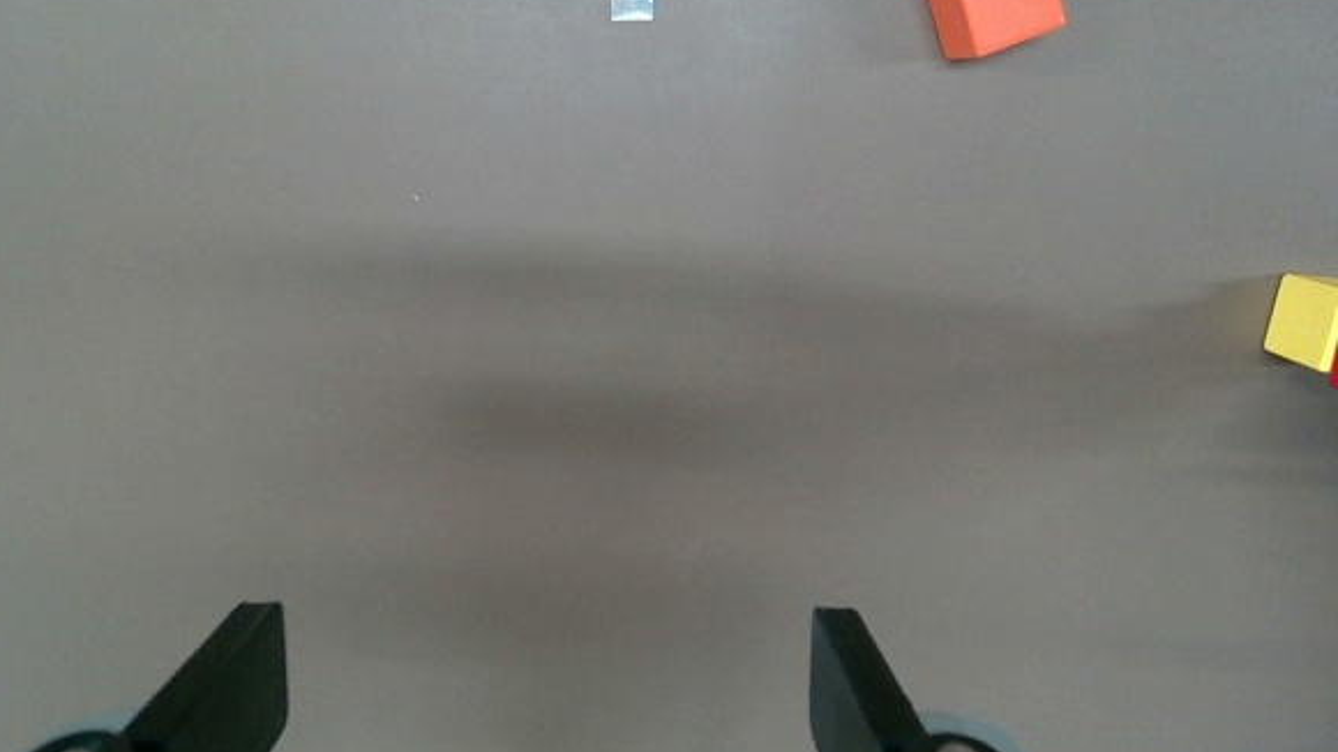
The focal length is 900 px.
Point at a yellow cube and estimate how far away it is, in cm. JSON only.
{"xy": [1302, 321], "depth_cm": 52.6}
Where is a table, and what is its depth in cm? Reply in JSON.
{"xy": [547, 695], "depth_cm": 60.7}
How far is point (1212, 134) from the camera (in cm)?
52.3
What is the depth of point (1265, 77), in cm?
51.6
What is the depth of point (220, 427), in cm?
56.5
